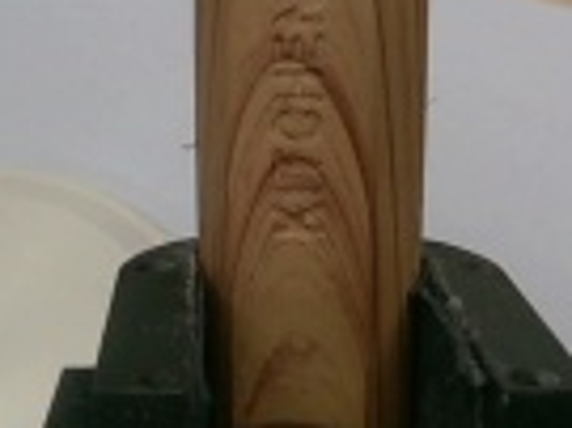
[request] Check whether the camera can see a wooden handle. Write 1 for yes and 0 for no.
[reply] 1
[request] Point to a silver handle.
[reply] Not in the image.
